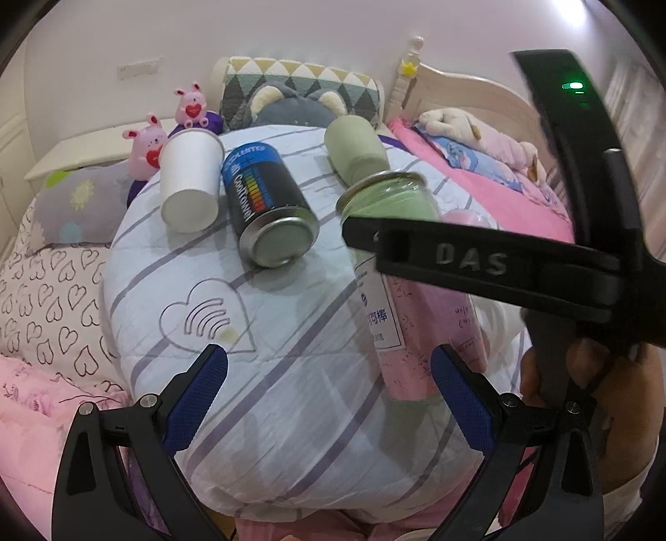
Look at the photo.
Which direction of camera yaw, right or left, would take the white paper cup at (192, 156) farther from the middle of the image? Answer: right
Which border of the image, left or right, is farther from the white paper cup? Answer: right
